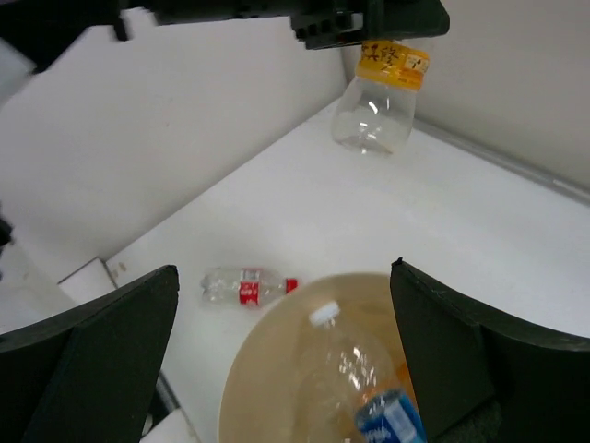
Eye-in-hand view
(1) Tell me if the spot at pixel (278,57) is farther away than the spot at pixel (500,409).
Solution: Yes
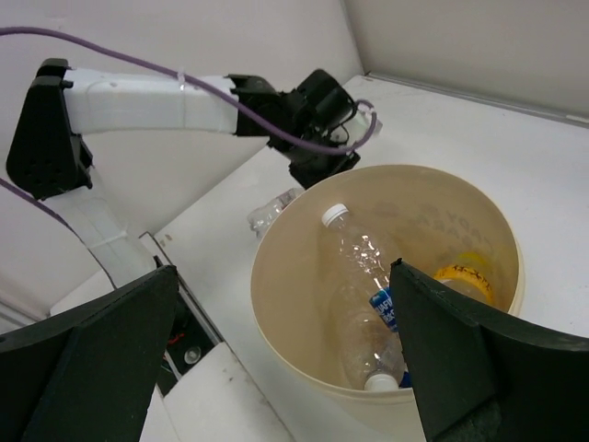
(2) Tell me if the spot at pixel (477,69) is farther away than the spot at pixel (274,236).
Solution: Yes
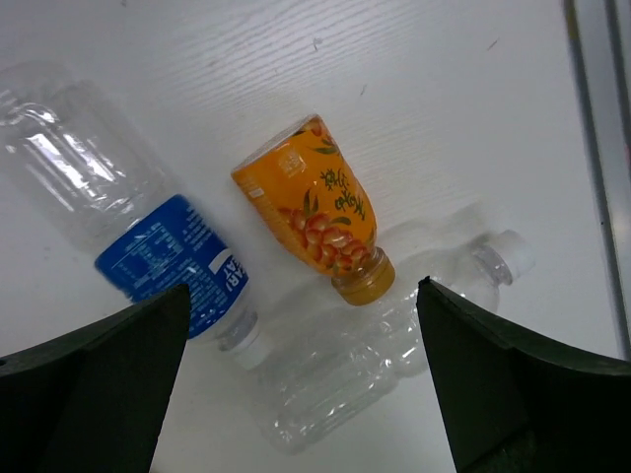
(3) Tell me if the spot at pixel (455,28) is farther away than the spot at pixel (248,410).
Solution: No
